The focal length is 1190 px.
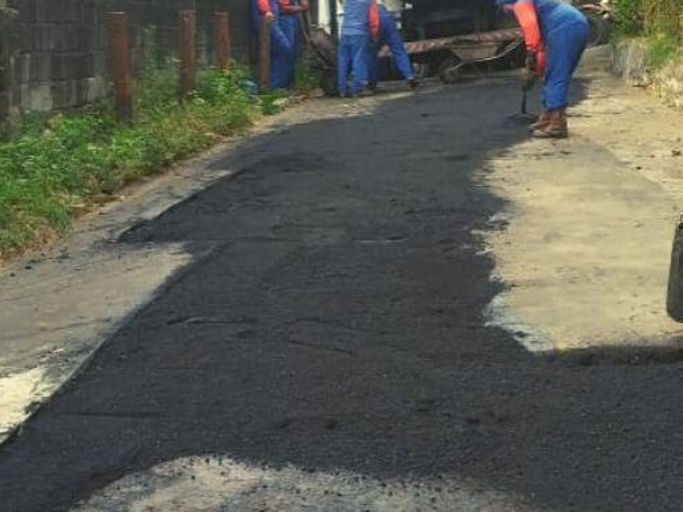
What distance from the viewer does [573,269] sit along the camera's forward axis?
6066 mm

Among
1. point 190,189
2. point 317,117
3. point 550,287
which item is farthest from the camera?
point 317,117

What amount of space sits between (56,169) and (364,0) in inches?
295

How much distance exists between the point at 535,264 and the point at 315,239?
4.34ft

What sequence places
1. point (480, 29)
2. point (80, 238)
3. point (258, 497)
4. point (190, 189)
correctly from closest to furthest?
1. point (258, 497)
2. point (80, 238)
3. point (190, 189)
4. point (480, 29)

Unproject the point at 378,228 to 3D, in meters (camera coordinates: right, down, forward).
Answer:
(0.22, -0.16, 7.04)

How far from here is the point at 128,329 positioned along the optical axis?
204 inches

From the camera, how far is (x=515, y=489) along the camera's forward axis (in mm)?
3510

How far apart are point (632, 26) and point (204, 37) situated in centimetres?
589

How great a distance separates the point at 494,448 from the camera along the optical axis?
378 cm

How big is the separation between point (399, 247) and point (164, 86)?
19.9 ft

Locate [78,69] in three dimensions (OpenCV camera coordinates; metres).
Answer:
(-2.37, -1.68, 10.63)

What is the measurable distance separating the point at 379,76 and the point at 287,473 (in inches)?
540

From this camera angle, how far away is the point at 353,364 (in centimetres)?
461

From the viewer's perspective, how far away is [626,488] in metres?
3.49

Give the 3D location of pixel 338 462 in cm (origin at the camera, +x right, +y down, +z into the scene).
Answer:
(-1, 65, 372)

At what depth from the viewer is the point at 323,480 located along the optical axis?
3601mm

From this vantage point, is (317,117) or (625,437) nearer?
(625,437)

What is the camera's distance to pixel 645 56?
14.1 m

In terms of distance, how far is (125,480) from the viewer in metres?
3.65

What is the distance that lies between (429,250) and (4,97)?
160 inches

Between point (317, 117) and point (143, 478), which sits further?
point (317, 117)

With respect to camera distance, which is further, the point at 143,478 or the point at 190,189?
the point at 190,189
